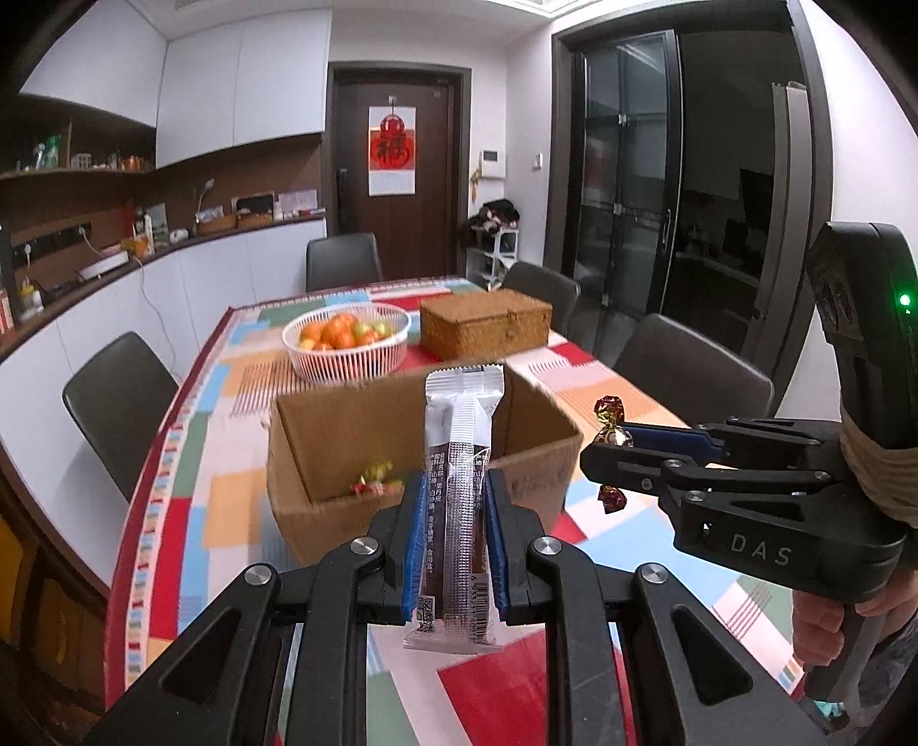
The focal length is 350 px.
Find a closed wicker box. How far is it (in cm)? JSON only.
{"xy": [485, 322], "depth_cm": 64.6}
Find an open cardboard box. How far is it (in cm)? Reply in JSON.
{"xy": [322, 505], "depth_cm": 19.5}
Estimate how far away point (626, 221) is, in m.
1.46
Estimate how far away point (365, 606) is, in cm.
6.4
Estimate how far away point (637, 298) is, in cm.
153.9
